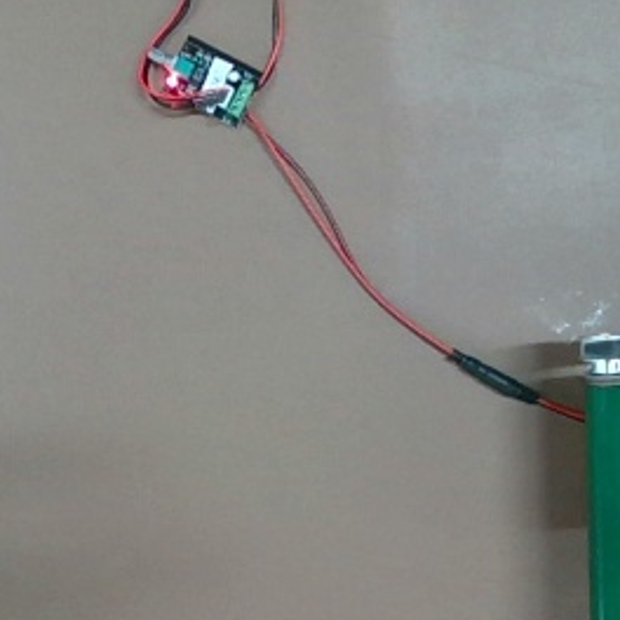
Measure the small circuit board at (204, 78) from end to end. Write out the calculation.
Actual size: about 5.0 cm
Opposite edges: (170, 61), (248, 100)
Apparent size = sqrt((248 - 170)^2 + (100 - 61)^2) = 87 px
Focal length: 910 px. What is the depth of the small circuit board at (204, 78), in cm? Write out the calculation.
Distance from the camera = focal length * actual size / apparent size = 910 * 5.0 / 87 = 52.3 cm
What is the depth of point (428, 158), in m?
0.541
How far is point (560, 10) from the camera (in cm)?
52.6
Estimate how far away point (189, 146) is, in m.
0.544
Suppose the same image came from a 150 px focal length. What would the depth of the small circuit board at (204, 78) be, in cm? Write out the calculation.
Distance from the camera = focal length * actual size / apparent size = 150 * 5.0 / 87 = 8.6 cm
